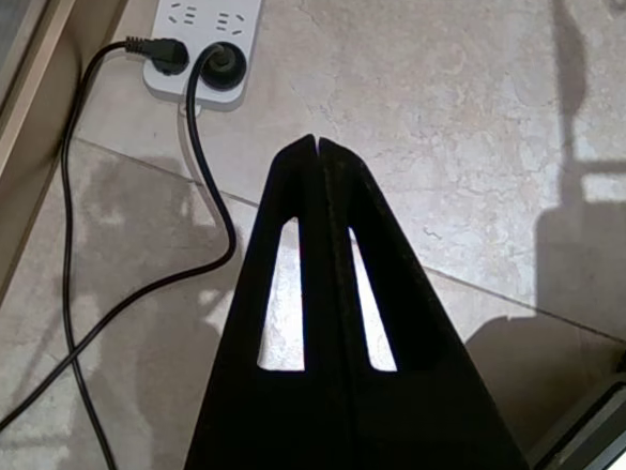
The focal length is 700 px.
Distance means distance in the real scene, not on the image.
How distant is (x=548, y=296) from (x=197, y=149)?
33.3 cm

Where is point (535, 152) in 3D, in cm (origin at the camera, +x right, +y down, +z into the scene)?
(19.9, -7.5, 63.9)

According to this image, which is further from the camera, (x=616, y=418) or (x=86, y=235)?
(x=86, y=235)

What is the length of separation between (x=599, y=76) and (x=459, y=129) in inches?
5.53

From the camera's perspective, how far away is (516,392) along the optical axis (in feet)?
2.052

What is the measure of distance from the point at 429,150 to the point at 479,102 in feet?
0.213

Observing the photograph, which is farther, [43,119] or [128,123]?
[128,123]

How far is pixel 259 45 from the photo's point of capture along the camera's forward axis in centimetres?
62.1

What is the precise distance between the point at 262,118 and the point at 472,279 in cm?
23.4

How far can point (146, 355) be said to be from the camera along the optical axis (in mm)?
593

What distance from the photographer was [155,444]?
0.591 metres

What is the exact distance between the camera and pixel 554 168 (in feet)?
2.101

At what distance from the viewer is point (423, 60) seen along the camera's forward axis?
63.4cm

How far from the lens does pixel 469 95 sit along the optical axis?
0.636m

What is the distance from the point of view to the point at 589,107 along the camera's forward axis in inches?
25.44

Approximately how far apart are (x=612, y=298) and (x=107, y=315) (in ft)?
1.452

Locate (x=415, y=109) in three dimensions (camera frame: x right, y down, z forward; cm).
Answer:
(9.1, -11.4, 63.1)

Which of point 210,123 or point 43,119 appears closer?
point 43,119

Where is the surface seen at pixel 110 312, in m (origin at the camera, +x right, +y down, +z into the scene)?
(-0.174, 0.066, 0.589)

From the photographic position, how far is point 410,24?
635mm
